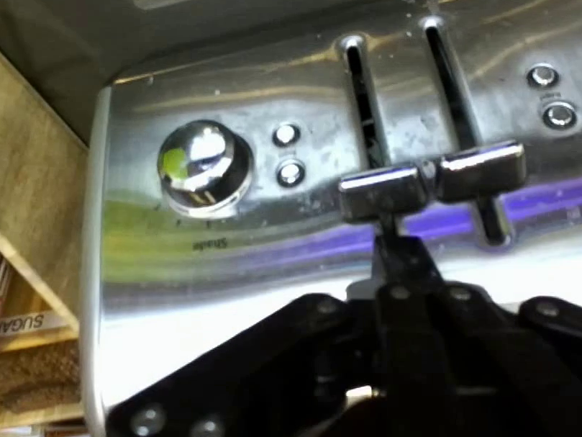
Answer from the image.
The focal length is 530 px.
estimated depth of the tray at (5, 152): 0.259 m
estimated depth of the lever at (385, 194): 0.180 m
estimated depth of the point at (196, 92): 0.240 m
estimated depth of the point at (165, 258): 0.204 m
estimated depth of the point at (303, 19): 0.255 m
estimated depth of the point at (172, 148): 0.213 m
